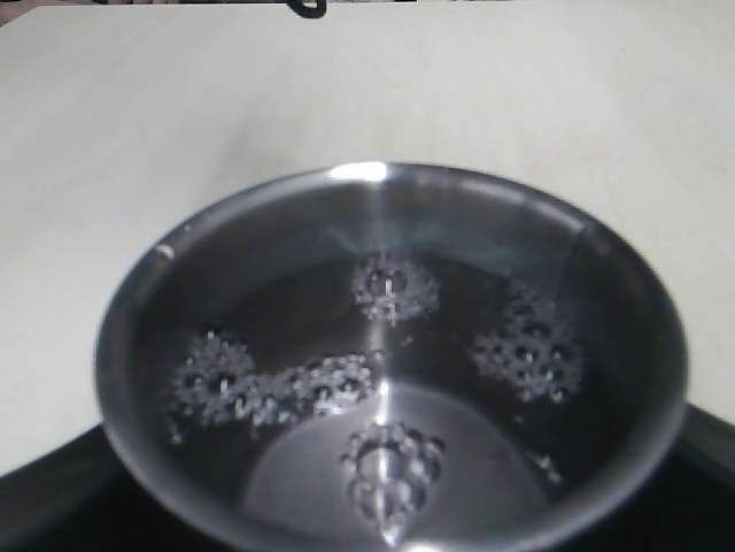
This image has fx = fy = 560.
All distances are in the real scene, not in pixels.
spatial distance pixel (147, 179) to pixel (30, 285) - 8 centimeters.
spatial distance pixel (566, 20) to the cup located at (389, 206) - 39 centimeters.
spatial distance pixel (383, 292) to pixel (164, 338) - 5 centimeters.
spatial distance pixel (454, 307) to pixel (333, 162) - 15 centimeters.
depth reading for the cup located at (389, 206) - 14 centimeters.
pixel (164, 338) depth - 11 centimeters.
